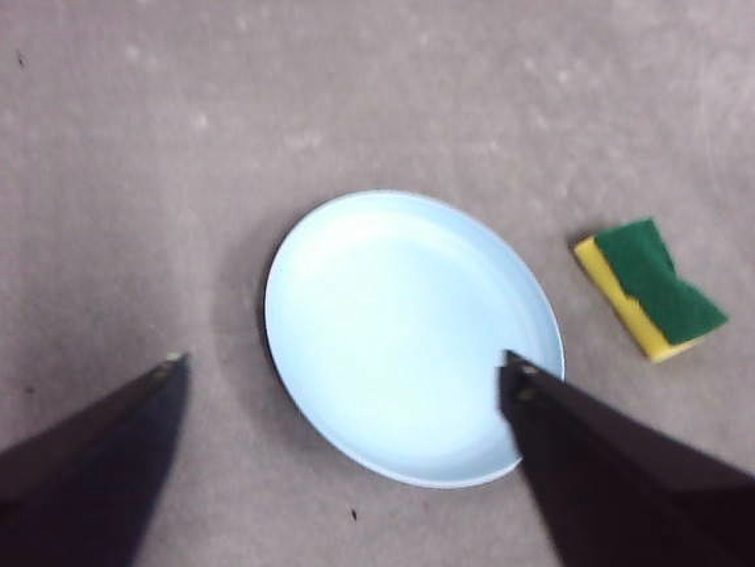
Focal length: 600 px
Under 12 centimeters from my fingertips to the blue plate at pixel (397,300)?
no
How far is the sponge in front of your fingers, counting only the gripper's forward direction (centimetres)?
29.2 centimeters
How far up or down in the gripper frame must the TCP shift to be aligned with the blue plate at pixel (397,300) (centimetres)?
down by 10.4 centimeters
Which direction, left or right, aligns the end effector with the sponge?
right
